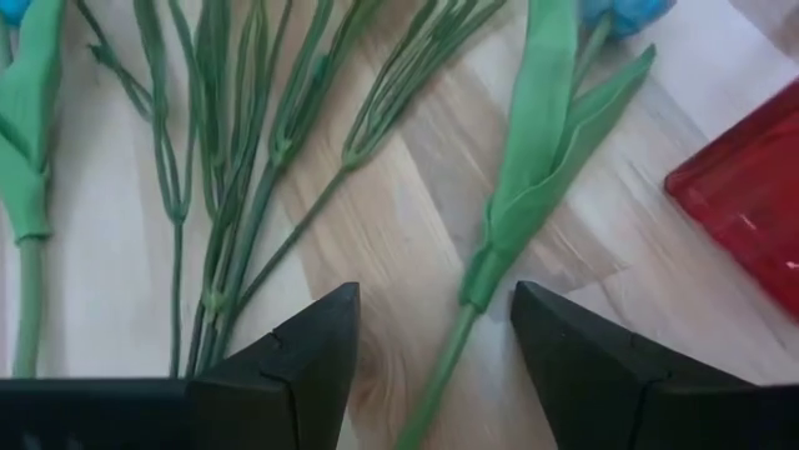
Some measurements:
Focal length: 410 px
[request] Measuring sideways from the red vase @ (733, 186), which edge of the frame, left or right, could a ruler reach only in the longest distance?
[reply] left
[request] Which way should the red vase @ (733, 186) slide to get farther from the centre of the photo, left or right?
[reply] right
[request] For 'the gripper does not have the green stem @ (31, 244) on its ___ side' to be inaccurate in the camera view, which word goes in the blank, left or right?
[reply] left
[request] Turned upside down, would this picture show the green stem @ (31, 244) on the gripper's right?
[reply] yes
